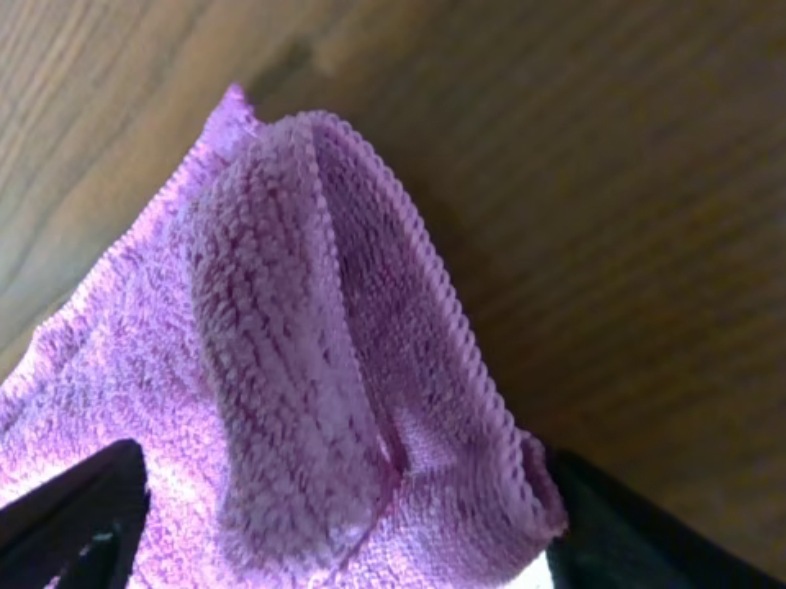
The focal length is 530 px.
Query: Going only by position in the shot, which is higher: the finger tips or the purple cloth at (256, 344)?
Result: the purple cloth at (256, 344)
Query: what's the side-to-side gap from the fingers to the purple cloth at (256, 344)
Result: left: 15 mm
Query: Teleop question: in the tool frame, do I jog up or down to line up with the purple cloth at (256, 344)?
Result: up
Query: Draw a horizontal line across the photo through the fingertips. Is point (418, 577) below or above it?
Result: below
